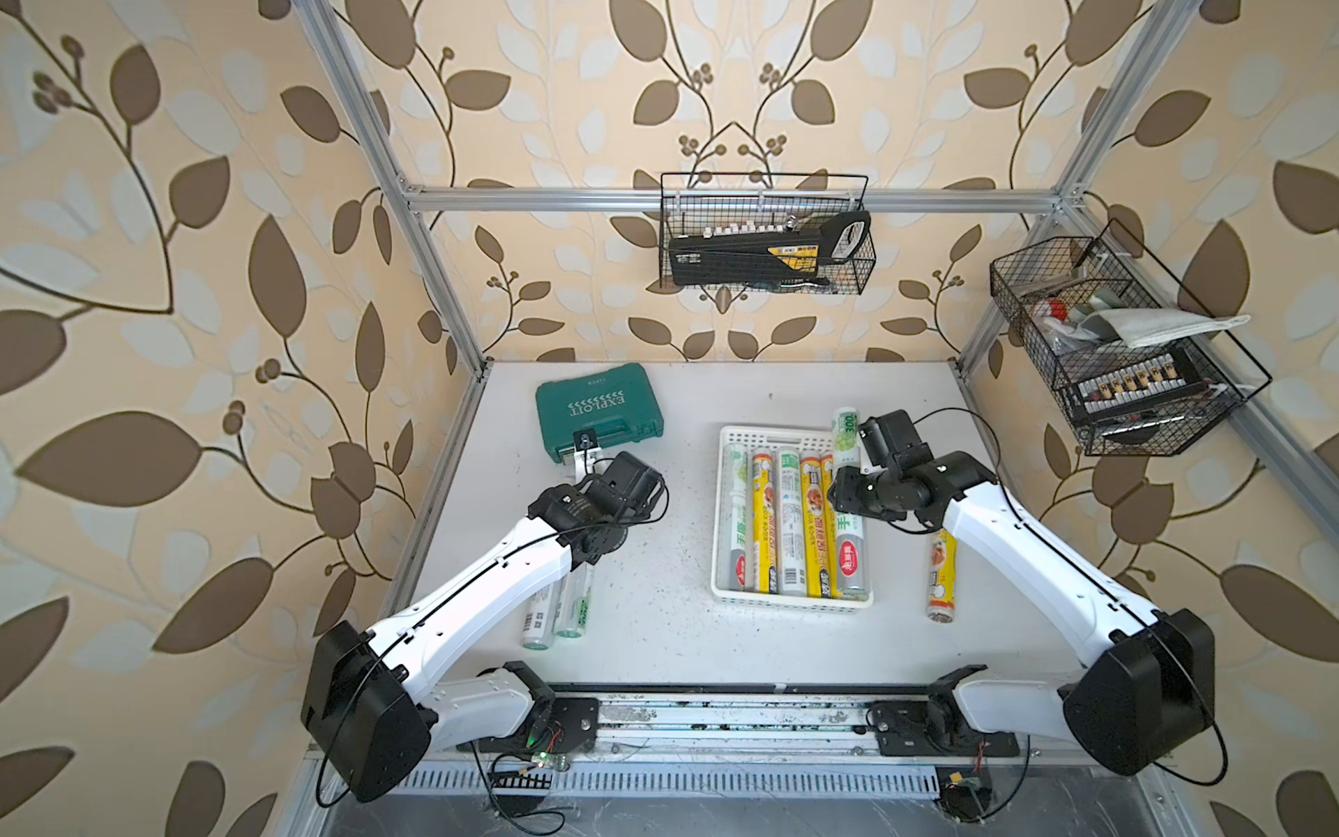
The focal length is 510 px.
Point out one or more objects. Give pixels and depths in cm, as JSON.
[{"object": "yellow plastic wrap roll", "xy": [765, 473], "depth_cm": 99.3}, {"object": "white plastic basket", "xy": [784, 434], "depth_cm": 100.2}, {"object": "green white wrap roll", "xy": [791, 478], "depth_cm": 97.5}, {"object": "clear plastic wrap roll", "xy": [538, 632], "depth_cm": 81.0}, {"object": "green wrap roll", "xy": [852, 564], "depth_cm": 74.8}, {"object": "clear wrap roll thin", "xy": [573, 590], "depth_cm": 84.7}]
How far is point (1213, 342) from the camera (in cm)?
67.8
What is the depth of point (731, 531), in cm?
90.5
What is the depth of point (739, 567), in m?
0.871
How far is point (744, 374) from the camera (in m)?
1.238
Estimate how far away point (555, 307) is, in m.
1.134
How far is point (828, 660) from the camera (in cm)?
83.3
